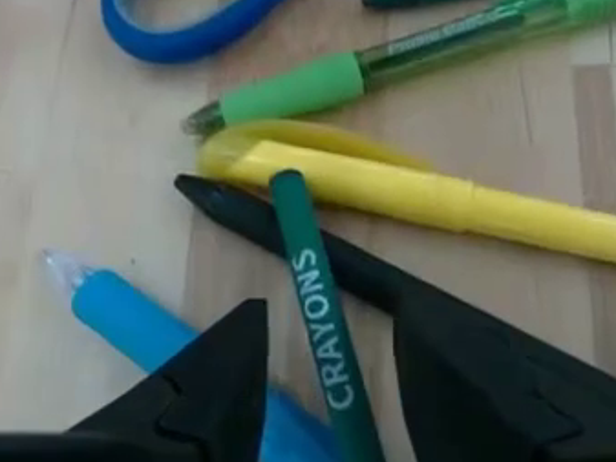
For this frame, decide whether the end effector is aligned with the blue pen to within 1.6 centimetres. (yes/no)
no
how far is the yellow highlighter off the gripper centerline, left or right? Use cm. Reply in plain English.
Relative to the jaws, the side-to-side position of the yellow highlighter is 0.8 centimetres to the right.
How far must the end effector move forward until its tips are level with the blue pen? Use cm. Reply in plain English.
The forward distance from the fingertips along the approach axis to the blue pen is 1.0 centimetres.
